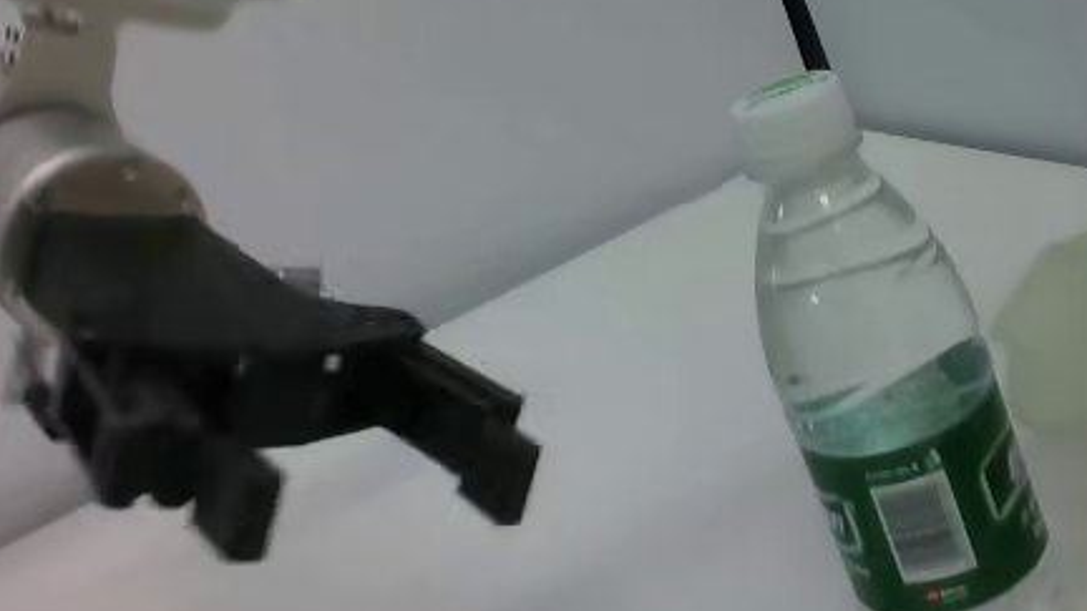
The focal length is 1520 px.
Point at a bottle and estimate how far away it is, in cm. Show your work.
Position in the image: (881, 370)
Opposite edges: (787, 417), (988, 350)
Size in pixels = sqrt((988 - 787)^2 + (417 - 350)^2) = 212 px
Actual size: about 5.7 cm
Distance from the camera = focal length * actual size / size in pixels = 1520 * 5.7 / 212 = 40.9 cm
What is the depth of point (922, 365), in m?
0.401
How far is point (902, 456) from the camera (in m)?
0.403
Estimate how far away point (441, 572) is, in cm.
61.0
